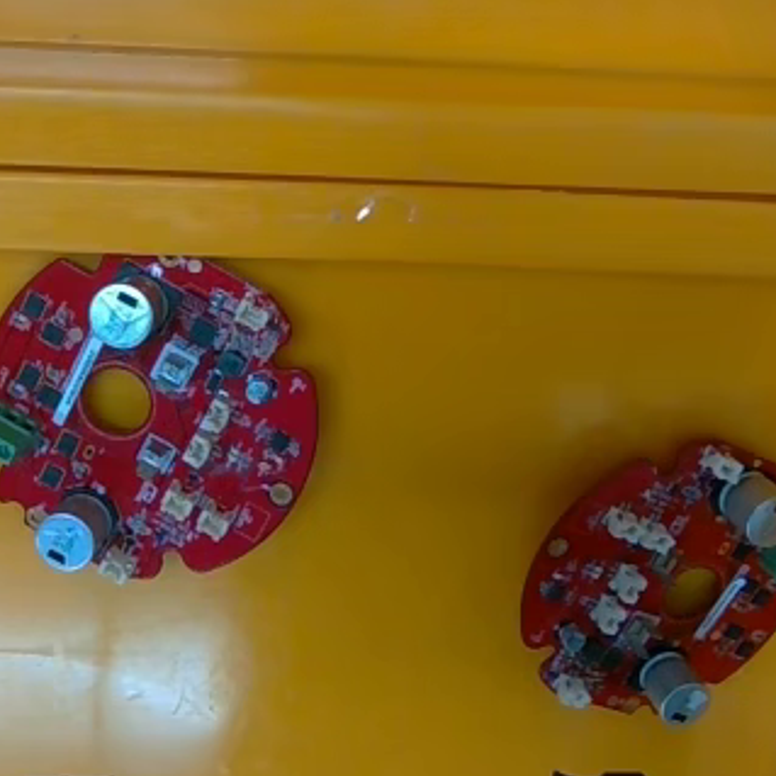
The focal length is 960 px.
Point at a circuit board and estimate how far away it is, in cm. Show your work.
Position in the image: (225, 446)
Edge pixels: (2, 316), (293, 503)
Size in the image = √((293 − 2)² + (503 − 316)²) = 346 px
Real size ≈ 9.1 cm
Depth = focal length × real size ÷ size in the image = 960 × 9.1 ÷ 346 = 25.2 cm
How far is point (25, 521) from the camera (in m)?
0.272
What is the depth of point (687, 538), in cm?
27.2
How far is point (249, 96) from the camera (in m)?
0.178
